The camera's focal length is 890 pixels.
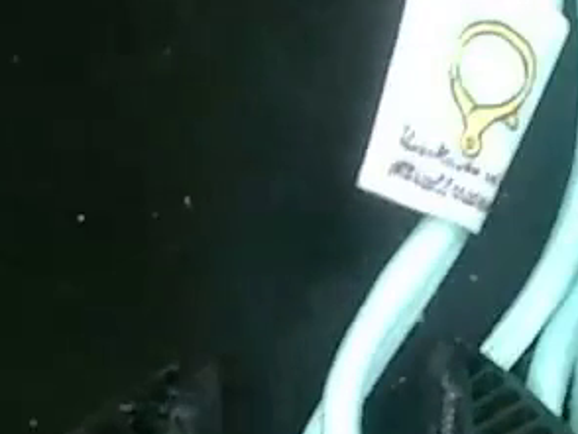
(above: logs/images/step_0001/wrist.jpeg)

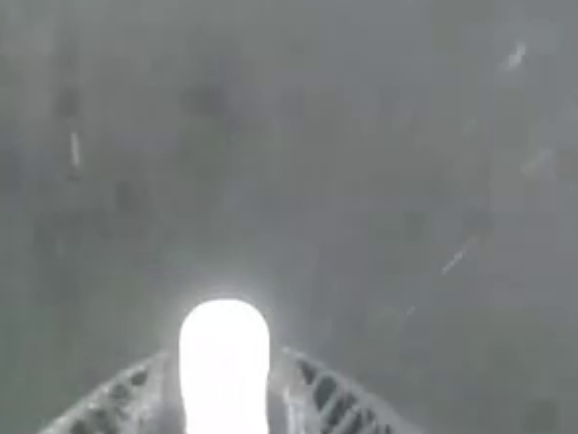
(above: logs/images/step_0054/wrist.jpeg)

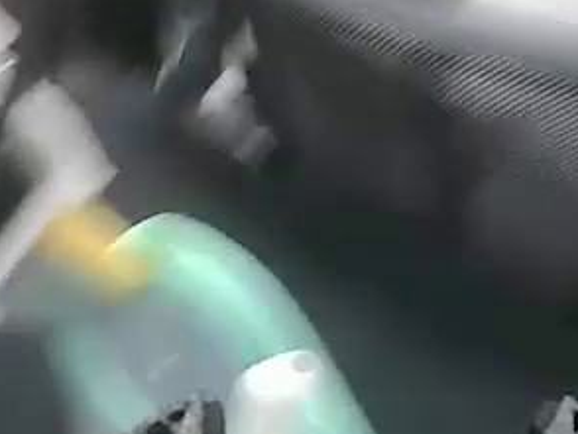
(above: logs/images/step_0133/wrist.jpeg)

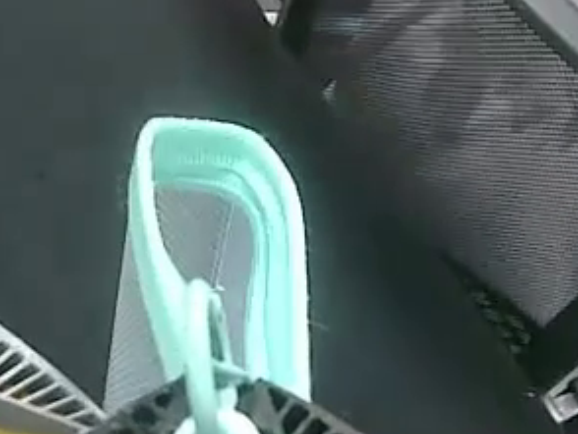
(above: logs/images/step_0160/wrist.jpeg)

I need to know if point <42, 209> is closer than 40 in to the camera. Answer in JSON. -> {"result": true}
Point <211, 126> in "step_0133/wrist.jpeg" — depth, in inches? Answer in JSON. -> {"result_in": 28.7}
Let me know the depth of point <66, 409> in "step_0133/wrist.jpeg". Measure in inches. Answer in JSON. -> {"result_in": 17.7}
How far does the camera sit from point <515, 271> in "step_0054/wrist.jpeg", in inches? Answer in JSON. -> {"result_in": 8.9}
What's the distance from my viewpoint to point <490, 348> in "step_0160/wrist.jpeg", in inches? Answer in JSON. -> {"result_in": 22.0}
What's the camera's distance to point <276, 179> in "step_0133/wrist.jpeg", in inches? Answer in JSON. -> {"result_in": 26.1}
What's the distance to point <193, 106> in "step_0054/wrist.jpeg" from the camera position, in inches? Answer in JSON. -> {"result_in": 8.7}
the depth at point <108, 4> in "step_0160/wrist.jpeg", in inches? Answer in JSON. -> {"result_in": 24.2}
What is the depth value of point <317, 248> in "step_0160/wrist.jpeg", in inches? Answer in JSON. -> {"result_in": 21.5}
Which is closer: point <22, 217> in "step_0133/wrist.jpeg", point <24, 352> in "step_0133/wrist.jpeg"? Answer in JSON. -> {"result": "point <22, 217> in \"step_0133/wrist.jpeg\""}
